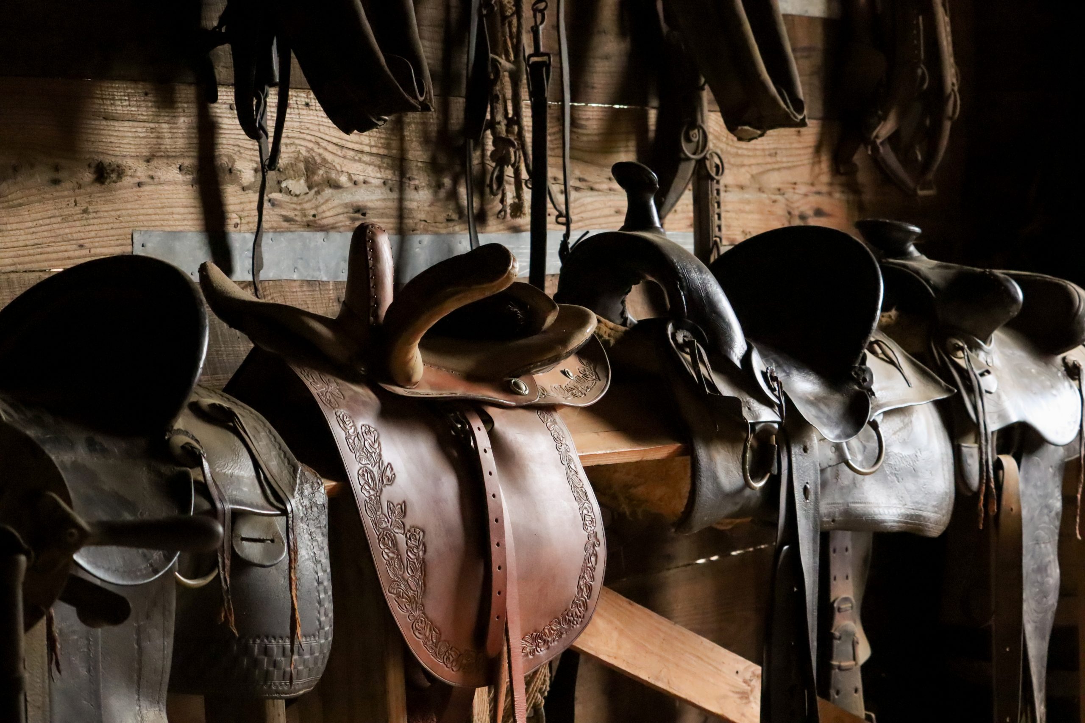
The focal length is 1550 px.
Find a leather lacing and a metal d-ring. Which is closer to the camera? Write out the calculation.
Leather lacing: at (223, 520), depth: about 176.8 cm
Metal d-ring: at (746, 464), depth: about 233.5 cm
Depths: 176.8 < 233.5
Answer: leather lacing
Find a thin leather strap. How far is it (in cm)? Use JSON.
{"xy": [279, 492], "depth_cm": 183.8}
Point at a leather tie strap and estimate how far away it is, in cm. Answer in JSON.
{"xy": [538, 155], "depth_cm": 272.5}
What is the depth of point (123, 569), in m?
1.681
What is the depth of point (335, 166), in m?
2.663
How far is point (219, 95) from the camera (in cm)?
250.1
